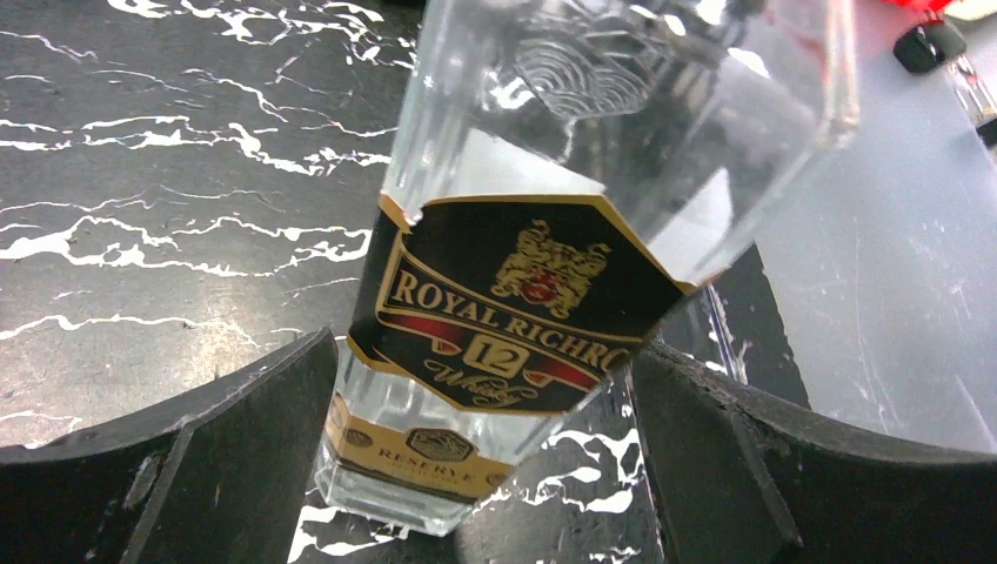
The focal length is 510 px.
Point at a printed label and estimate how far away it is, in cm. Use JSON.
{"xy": [423, 458], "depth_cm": 15.3}
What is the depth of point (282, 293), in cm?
24.1
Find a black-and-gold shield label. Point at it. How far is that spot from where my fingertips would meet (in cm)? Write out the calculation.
Where the fingertips would meet: pixel (481, 347), depth ≈ 14.9 cm
Black-and-gold shield label: pixel (517, 290), depth ≈ 10.1 cm
Forward = object depth - fingertip depth = 10.1 - 14.9 = -4.8 cm
Right of the fingertips ≈ 0.8 cm
Down from the fingertips ≈ -1.7 cm
Distance = √(forward² + right² + down²) = √((-4.8)² + 0.8² + (-1.7)²) = 5.2 cm
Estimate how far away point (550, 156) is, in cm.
8.1
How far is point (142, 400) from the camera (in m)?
0.205
